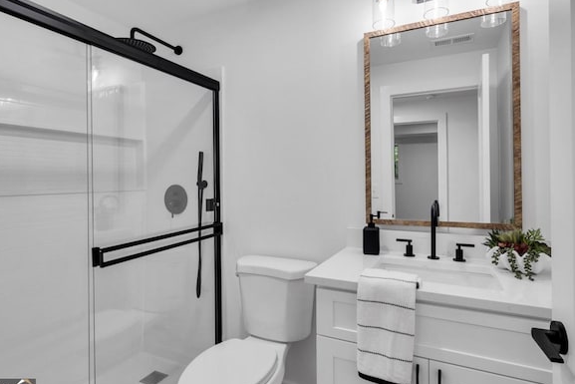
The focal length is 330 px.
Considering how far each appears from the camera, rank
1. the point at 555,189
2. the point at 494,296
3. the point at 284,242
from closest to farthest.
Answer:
the point at 555,189 → the point at 494,296 → the point at 284,242

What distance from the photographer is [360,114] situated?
1713 mm

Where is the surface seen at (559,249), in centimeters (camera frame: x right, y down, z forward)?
(51, 11, 61)

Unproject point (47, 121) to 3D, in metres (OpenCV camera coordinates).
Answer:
(-0.93, -0.27, 1.26)

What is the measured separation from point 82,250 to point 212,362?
732 millimetres

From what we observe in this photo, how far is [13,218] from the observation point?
3.93 feet

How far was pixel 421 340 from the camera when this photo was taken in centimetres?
113

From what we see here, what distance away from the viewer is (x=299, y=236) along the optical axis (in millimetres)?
1874

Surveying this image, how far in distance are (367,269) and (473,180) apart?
2.29ft

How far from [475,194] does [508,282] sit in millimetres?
445

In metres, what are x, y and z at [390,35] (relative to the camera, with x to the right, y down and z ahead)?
(0.51, -0.78, 1.61)

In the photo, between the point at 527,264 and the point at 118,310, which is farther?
the point at 118,310

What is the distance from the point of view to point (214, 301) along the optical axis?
6.83 feet

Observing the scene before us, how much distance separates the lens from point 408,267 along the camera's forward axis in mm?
1492

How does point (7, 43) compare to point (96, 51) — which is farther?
point (96, 51)

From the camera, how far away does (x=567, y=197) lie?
55 cm

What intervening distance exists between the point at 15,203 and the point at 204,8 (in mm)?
1567

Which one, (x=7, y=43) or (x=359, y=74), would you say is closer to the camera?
(x=7, y=43)

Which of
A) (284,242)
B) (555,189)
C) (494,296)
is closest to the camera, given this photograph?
(555,189)

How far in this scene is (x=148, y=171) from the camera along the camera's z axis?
64.6 inches

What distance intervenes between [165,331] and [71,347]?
47 cm

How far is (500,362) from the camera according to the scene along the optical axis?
3.34ft

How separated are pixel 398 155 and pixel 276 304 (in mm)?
978
